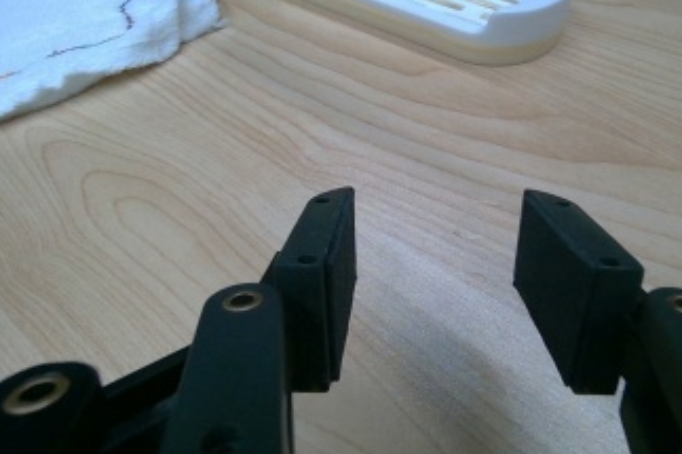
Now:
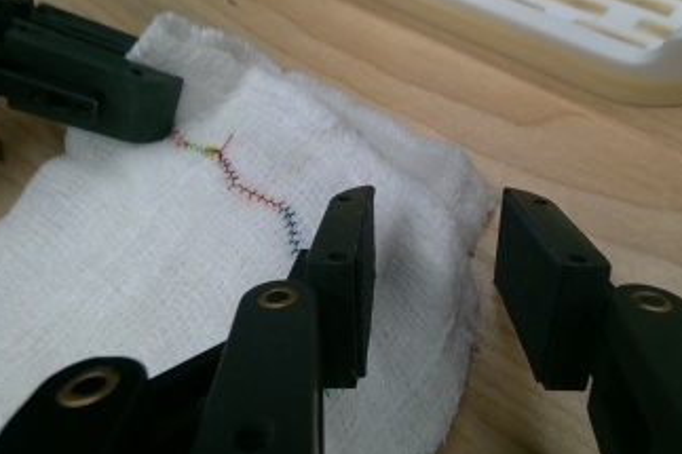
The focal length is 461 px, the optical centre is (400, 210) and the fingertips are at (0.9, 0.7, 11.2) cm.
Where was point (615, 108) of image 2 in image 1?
[469, 66]
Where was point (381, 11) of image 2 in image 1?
[316, 9]
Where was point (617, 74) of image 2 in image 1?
[464, 41]
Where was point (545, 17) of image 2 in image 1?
[412, 0]
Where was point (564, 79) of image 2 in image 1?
[433, 47]
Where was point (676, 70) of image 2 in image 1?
[501, 37]
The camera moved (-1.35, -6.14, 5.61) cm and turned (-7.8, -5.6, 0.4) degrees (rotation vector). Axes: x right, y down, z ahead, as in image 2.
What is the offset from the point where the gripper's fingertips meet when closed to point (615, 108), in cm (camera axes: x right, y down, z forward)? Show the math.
In image 1: (469, 66)
Lens distortion: small
With the camera's turn undone = (469, 66) rotated by (7.8, 5.6, -0.4) degrees = (520, -11)
Shift in y = -11 - 108 = -119 px
Pixels from centre = -11 - 210 = -221 px
Depth = (focal length * move down - pixels from centre * move ahead) / shift = (461 * (-6.14) - (-221) * 5.61) / (-119) = (-2830.54 - (-1239.81)) / (-119) = -1590.73 / (-119) = 13.4 cm
Right of the camera = (x - centre x) * depth / focal length = (615 - 400) * 13.4 / 461 = 6.2 cm
Down from the camera = (y - centre y) * depth / focal length = (108 - 210) * 13.4 / 461 = -3.0 cm
From the fingertips = (right, down, depth) - fingertips = (6.2, -3.0, 13.4) - (0.9, 0.7, 11.2) = (5.3, -3.7, 2.2) cm
Between the fingers? no
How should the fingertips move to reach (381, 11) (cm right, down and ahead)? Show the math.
In image 1: (316, 9)
Lens distortion: small
With the camera's turn undone = (316, 9) rotated by (7.8, 5.6, -0.4) degrees = (356, -67)
Shift in y = -67 - 11 = -78 px
Pixels from centre = -67 - 210 = -277 px
Depth = (focal length * move down - pixels from centre * move ahead) / shift = (461 * (-6.14) - (-277) * 5.61) / (-78) = (-2830.54 - (-1553.97)) / (-78) = -1276.57 / (-78) = 16.4 cm
Right of the camera = (x - centre x) * depth / focal length = (381 - 400) * 16.4 / 461 = -0.7 cm
Down from the camera = (y - centre y) * depth / focal length = (11 - 210) * 16.4 / 461 = -7.1 cm
From the fingertips = (right, down, depth) - fingertips = (-0.7, -7.1, 16.4) - (0.9, 0.7, 11.2) = (-1.6, -7.8, 5.2) cm
Between the fingers? no
